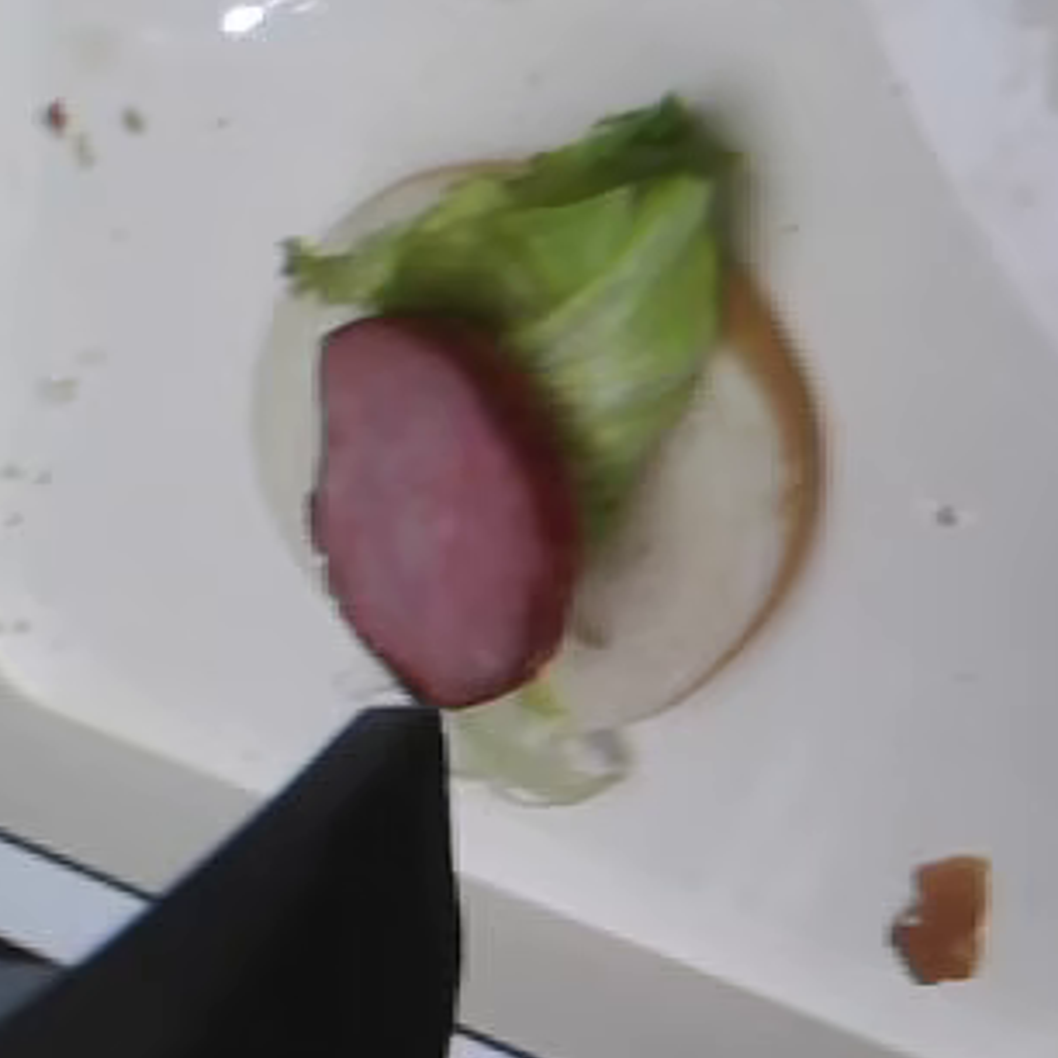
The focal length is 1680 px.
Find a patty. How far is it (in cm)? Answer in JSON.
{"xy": [444, 506], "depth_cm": 23.9}
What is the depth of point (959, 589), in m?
0.26
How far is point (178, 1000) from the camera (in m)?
0.08
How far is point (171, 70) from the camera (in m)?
0.27
